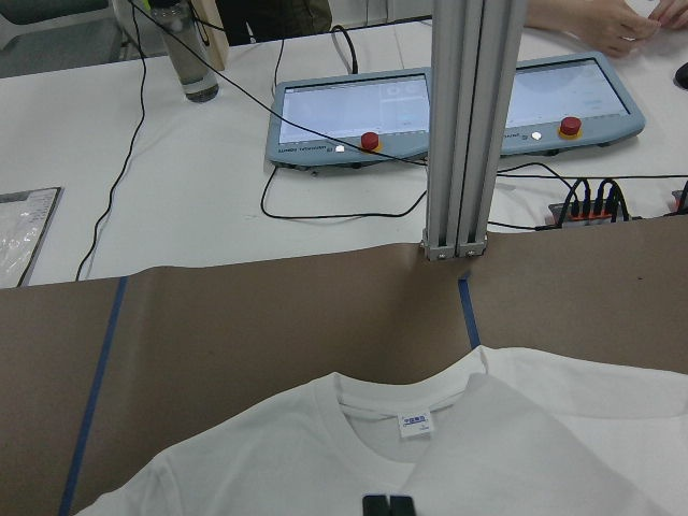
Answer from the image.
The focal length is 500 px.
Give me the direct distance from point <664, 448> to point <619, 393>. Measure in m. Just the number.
0.055
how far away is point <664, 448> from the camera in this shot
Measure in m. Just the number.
0.425
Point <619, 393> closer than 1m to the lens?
Yes
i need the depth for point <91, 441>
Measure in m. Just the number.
0.485
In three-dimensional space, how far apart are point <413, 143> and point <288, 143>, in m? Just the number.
0.209
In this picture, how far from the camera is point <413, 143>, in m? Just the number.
0.808
